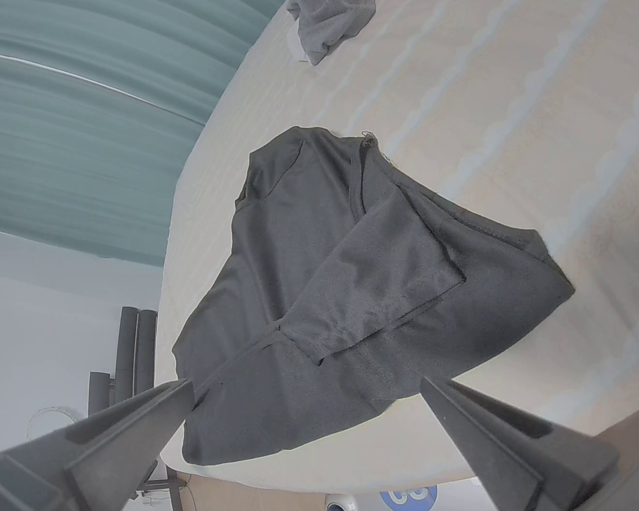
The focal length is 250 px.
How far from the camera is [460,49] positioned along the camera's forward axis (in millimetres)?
177

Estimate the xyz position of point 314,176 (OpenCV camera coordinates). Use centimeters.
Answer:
(-0.5, -9.2, 28.3)

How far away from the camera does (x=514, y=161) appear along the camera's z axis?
5.45 inches

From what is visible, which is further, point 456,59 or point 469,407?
point 456,59

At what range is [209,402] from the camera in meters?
0.358

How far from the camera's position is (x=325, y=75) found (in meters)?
0.339

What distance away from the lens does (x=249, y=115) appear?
58.2cm

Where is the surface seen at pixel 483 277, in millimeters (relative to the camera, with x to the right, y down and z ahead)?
(99, 13, 136)

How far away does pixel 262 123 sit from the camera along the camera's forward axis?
1.583 feet

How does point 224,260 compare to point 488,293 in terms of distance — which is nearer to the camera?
point 488,293

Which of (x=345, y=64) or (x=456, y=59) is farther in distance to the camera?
(x=345, y=64)

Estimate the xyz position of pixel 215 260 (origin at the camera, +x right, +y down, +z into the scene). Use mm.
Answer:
(-211, 10, 483)

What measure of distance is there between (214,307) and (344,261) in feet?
1.046

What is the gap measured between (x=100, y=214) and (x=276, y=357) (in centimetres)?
236.6

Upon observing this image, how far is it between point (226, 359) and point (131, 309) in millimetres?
2267

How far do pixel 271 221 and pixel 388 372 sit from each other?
23.8 centimetres

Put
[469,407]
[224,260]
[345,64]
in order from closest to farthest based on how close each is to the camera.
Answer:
[469,407]
[345,64]
[224,260]

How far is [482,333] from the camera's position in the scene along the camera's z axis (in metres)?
0.129

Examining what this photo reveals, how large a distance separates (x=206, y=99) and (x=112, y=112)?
0.639 m

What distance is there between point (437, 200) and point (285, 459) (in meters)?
0.286

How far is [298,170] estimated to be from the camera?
31.2cm

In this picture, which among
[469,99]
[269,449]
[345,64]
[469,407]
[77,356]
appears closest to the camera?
[469,407]

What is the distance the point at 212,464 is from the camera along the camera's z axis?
0.312 m
